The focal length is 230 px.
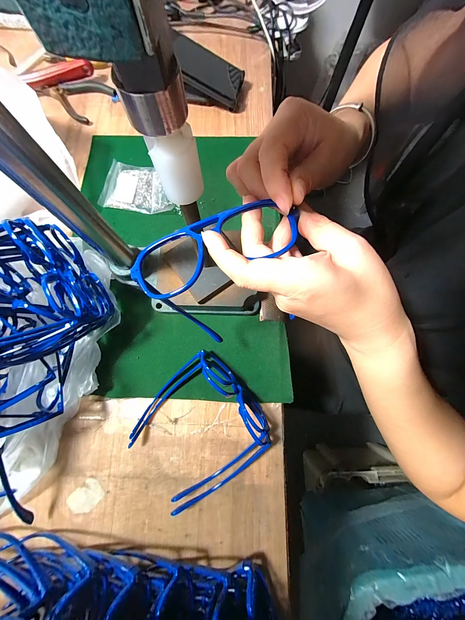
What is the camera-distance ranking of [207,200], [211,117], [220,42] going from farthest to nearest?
1. [220,42]
2. [211,117]
3. [207,200]

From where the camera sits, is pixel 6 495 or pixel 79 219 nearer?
pixel 79 219

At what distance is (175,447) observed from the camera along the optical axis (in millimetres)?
280

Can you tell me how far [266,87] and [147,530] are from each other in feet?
2.26

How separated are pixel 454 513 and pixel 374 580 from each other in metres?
0.26

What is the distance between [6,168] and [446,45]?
36.7 centimetres

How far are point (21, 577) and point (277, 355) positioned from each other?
0.35 meters

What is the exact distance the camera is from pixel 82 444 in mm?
281

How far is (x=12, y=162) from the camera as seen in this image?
5.69 inches

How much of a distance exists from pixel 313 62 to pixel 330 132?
138.4cm

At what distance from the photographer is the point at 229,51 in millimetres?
447

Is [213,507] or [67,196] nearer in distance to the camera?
[67,196]

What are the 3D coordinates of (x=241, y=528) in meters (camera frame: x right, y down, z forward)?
(0.011, 0.250, 0.259)

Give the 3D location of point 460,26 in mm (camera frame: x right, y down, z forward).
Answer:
(191, -237, 189)

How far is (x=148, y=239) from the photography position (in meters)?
0.35

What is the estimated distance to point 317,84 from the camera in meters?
1.12

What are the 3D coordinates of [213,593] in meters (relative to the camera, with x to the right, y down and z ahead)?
(-0.018, 0.275, 0.221)

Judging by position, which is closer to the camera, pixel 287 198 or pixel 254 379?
pixel 287 198

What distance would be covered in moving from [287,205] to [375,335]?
101 mm

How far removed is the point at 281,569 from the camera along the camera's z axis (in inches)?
9.64

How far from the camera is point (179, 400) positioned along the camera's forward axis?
0.29m

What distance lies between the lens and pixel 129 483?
10.67 inches

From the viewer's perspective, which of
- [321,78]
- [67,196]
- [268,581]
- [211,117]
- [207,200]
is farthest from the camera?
[321,78]
